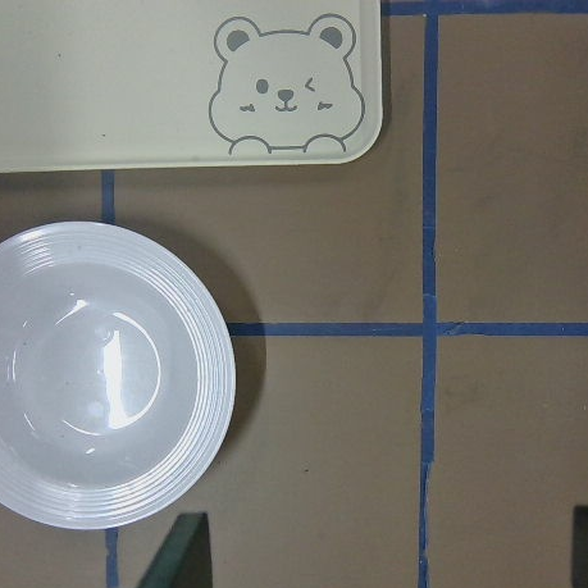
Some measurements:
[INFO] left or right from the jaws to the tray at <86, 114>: left
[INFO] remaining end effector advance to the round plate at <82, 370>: 29.0 centimetres
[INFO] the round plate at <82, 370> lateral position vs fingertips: left by 21.1 centimetres
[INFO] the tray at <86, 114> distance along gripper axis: 30.0 centimetres
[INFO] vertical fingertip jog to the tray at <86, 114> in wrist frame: up by 17.6 centimetres
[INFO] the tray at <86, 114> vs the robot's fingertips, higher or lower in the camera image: higher
